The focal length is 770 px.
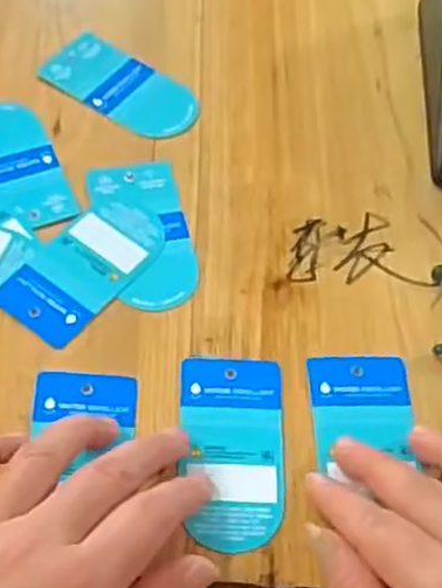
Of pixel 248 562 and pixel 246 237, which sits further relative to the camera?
pixel 246 237

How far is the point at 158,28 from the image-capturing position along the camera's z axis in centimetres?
50.7

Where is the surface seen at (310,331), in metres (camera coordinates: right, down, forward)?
(0.043, 0.019, 0.381)

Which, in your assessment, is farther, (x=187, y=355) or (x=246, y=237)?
(x=246, y=237)

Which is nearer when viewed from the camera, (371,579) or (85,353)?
(371,579)

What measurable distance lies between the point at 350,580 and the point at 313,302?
14.8 cm

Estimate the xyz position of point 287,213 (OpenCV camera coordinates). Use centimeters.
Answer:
(3.4, -4.1, 42.5)

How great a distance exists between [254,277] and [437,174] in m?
0.125

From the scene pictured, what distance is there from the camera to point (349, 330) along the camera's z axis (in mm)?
384

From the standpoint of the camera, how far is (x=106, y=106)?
46.1 cm

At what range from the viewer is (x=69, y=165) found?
432mm

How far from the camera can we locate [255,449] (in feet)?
1.122

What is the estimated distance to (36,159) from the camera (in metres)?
0.433

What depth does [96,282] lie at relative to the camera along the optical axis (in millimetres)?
387

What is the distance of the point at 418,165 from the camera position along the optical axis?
17.86 inches

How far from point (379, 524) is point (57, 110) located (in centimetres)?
29.6

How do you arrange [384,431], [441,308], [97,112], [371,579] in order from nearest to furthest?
[371,579] < [384,431] < [441,308] < [97,112]

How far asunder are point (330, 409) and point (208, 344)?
0.216 feet

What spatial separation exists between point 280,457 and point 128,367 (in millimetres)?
83

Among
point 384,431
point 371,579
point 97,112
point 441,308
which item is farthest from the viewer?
point 97,112

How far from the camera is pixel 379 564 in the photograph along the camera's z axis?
11.21 inches

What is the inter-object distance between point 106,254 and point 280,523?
163 millimetres

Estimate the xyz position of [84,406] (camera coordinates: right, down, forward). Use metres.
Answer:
(-0.062, 0.051, 0.344)
